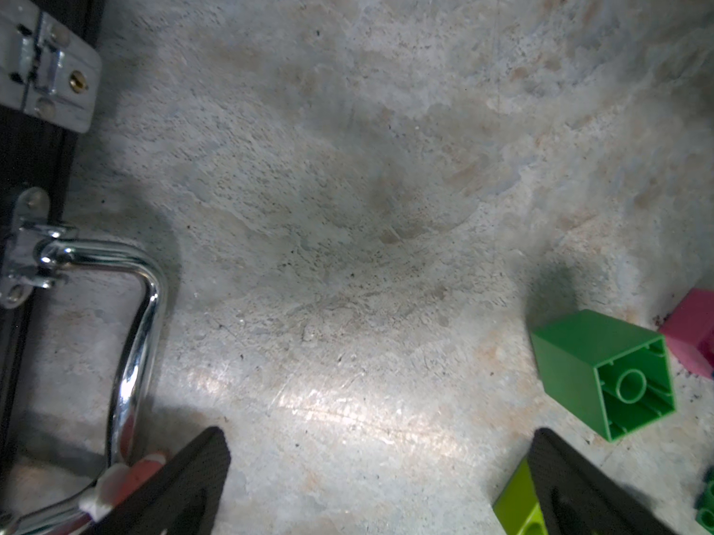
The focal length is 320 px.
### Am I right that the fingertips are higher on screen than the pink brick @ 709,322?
No.

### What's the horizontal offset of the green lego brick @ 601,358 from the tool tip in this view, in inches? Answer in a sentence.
Taken left-right from the claw, the green lego brick @ 601,358 is located 3.4 inches right.

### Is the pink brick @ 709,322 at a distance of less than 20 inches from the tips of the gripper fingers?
Yes

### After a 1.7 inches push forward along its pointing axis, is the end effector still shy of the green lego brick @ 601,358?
No

